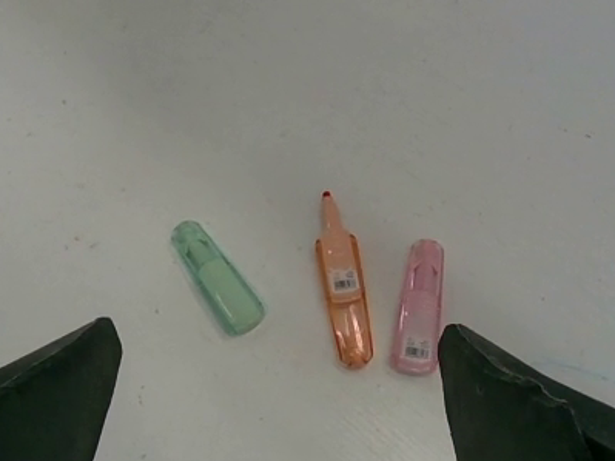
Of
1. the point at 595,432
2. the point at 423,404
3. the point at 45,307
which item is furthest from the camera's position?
the point at 45,307

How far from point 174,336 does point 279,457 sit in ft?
0.324

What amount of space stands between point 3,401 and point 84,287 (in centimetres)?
31.5

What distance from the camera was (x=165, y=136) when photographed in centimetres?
43.9

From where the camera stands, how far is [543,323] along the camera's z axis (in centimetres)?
36.2

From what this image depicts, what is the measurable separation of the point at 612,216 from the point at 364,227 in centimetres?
16.0

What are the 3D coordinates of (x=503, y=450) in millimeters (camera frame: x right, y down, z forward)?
(34, 39, 104)

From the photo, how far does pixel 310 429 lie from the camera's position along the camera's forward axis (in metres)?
0.344

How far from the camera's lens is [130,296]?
387mm

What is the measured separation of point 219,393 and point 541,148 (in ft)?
0.879

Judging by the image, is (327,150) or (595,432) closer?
(595,432)

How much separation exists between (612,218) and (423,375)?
163mm

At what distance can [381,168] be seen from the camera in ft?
1.364

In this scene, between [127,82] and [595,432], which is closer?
[595,432]

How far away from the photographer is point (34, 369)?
4.15 inches

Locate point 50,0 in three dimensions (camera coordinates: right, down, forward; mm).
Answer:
(-213, -189, 507)

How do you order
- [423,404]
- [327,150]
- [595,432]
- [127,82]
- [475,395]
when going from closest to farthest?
[595,432] → [475,395] → [423,404] → [327,150] → [127,82]

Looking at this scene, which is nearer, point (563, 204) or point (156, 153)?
point (563, 204)

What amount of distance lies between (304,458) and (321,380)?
0.152ft

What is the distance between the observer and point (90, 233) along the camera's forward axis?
0.409m

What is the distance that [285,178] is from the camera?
1.371ft

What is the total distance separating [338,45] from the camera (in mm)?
464

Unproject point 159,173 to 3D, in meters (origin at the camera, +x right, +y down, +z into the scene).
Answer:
(-0.104, -0.039, 0.426)
